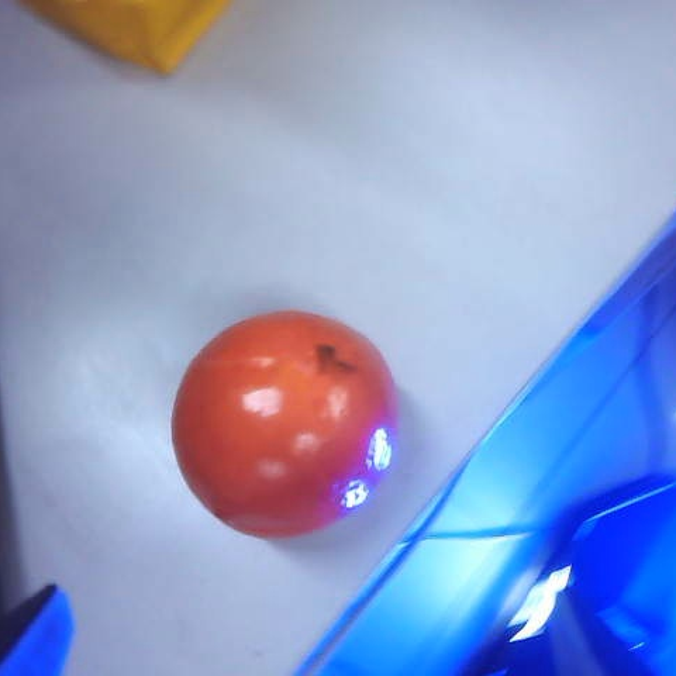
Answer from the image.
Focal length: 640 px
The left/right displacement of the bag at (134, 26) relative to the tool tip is one hundred millimetres to the left.
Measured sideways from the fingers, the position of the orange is seventeen millimetres to the left.
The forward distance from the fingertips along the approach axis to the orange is eighty-eight millimetres.
